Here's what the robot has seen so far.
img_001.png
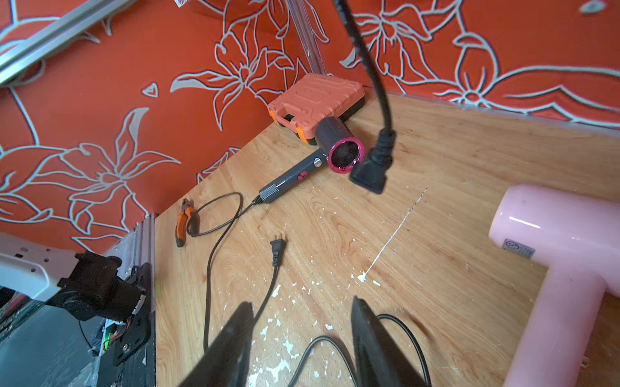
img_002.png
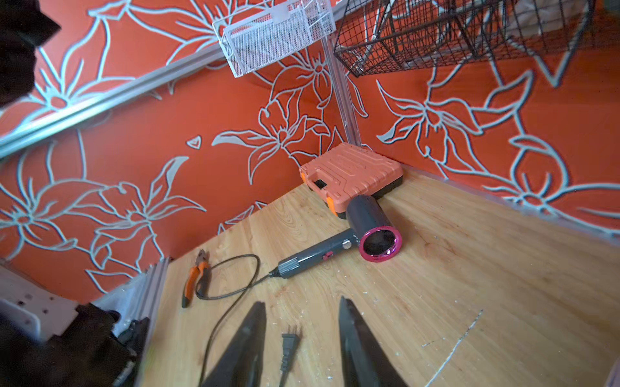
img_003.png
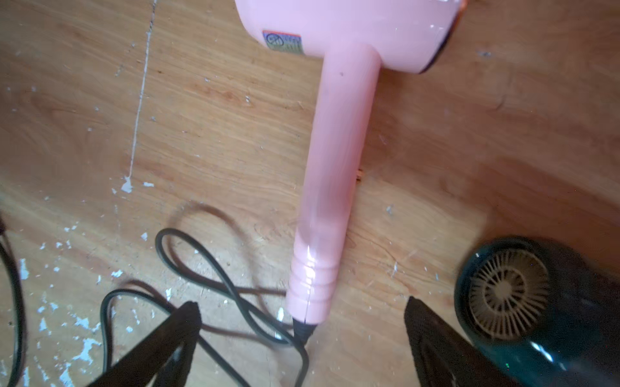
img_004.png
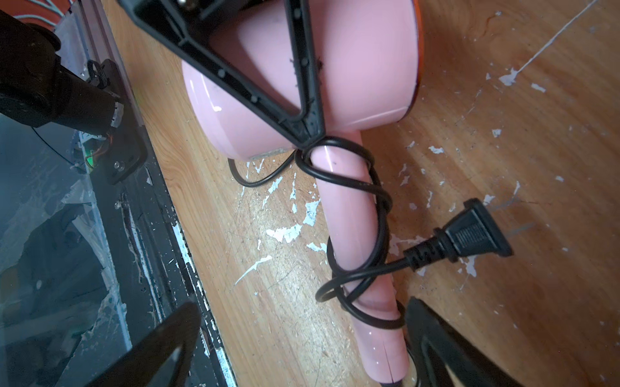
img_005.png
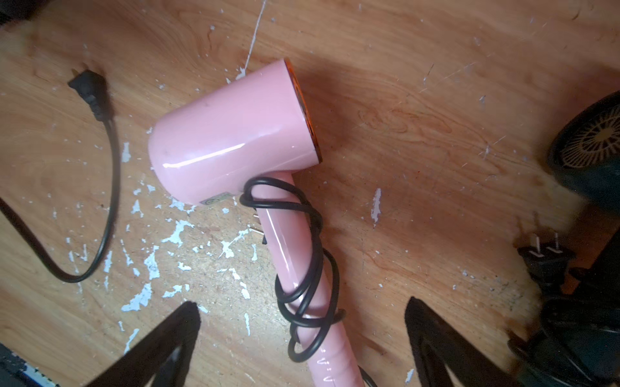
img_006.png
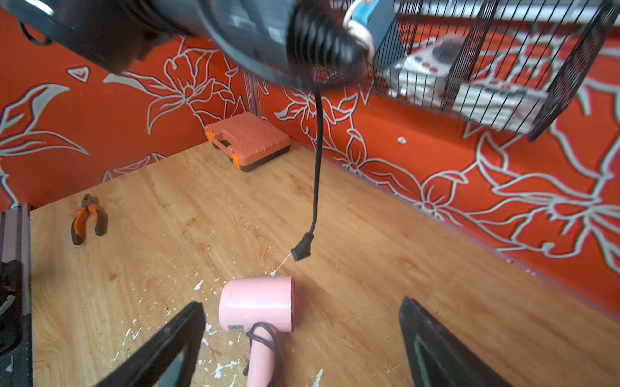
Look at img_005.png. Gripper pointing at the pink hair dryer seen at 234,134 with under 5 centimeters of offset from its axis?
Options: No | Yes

No

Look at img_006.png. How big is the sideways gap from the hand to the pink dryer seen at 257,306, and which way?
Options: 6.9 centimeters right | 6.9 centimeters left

6.9 centimeters left

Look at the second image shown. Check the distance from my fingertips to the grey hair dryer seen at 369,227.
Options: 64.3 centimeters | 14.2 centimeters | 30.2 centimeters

30.2 centimeters

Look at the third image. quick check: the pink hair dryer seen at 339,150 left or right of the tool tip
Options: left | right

right

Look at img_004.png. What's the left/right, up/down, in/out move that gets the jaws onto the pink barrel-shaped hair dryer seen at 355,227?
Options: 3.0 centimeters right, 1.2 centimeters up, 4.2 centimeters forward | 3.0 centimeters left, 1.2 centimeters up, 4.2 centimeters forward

3.0 centimeters right, 1.2 centimeters up, 4.2 centimeters forward

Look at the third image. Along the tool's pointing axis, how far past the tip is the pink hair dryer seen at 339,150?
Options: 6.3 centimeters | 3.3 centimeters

6.3 centimeters

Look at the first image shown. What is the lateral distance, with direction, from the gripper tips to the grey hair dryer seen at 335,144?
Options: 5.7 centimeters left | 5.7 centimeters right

5.7 centimeters right

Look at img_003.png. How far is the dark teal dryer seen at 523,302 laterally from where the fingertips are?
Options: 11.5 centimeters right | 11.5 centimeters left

11.5 centimeters right

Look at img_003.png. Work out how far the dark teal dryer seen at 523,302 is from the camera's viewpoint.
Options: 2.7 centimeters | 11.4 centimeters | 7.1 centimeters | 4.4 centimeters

11.4 centimeters

